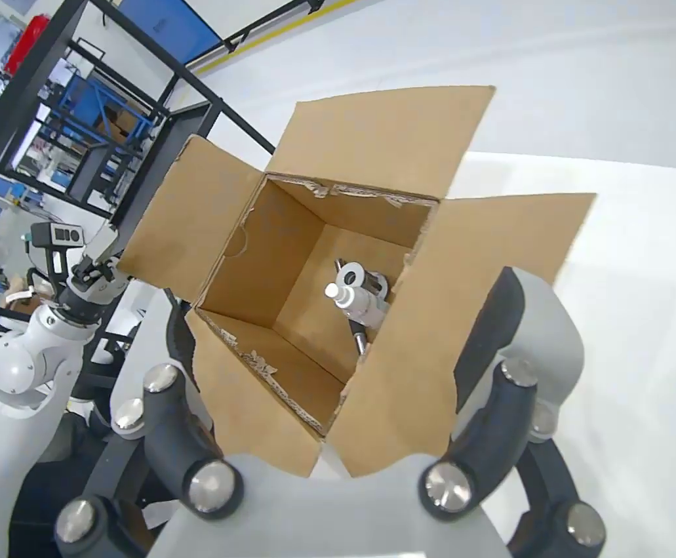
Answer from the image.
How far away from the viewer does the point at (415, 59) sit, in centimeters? Roughly 151 centimeters from the viewpoint.
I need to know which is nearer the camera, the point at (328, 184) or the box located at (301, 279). The point at (328, 184) is the nearer one.
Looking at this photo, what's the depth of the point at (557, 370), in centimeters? Estimated at 8 centimeters.
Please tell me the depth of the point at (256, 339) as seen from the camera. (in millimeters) 449 millimeters or so.
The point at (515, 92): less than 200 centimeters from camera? yes
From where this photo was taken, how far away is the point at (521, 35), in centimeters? Estimated at 118 centimeters.
